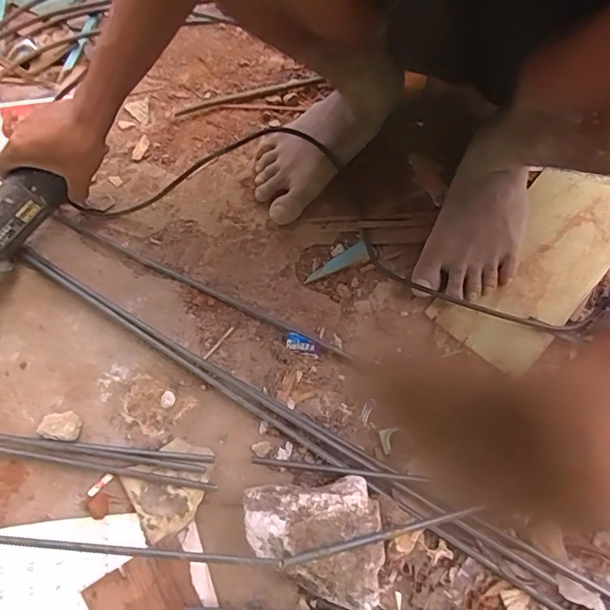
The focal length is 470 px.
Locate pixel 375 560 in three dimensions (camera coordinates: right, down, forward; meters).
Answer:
(0.063, 0.228, 0.419)

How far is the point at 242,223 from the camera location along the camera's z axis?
0.596 m

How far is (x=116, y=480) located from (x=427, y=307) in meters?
0.407

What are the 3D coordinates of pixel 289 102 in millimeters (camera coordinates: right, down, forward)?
(-21, -279, 646)

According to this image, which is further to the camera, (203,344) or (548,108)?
(203,344)

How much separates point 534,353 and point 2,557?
24.16 inches

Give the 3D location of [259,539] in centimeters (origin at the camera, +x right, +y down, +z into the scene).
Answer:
(-4.2, 22.1, 44.1)

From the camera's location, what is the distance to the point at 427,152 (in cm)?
61.5

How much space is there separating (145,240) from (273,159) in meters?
0.193

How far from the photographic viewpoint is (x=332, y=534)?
1.385 ft

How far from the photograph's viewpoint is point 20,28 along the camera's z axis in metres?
0.683

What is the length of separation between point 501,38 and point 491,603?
0.639m

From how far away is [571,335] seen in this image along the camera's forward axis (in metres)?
0.535

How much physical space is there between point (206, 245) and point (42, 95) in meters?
0.349

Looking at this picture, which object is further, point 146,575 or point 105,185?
point 105,185

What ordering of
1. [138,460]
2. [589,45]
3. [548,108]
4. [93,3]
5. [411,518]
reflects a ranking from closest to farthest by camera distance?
[589,45] → [548,108] → [411,518] → [138,460] → [93,3]

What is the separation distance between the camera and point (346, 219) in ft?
1.943

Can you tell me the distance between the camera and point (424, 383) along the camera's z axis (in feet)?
1.760

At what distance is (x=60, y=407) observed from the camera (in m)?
0.544

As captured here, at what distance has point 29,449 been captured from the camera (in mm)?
527

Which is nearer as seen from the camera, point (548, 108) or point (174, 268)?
point (548, 108)

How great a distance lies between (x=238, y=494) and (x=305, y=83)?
0.537 metres

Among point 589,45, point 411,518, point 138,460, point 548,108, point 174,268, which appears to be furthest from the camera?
point 174,268
